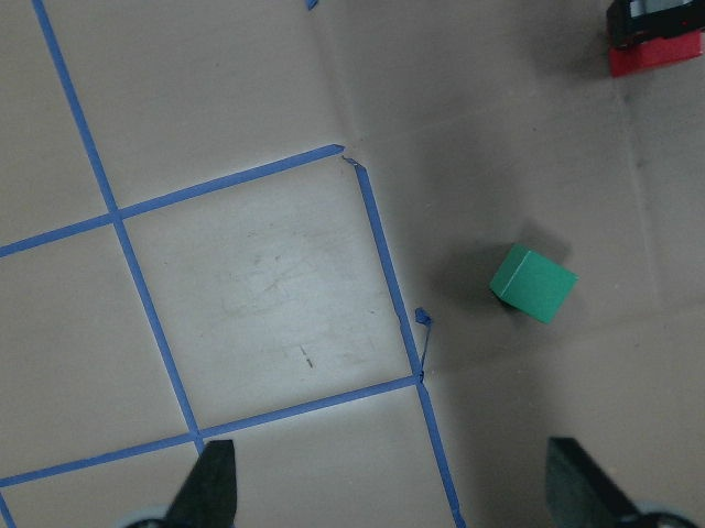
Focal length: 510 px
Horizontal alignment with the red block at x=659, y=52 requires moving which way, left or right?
Right
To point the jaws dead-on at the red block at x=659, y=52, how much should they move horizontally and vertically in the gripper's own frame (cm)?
Right by 22.3 cm, then up by 19.7 cm
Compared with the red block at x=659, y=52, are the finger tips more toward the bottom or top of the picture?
Bottom
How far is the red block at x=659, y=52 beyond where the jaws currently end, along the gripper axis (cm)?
26.2 cm
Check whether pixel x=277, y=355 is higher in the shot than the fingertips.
Yes
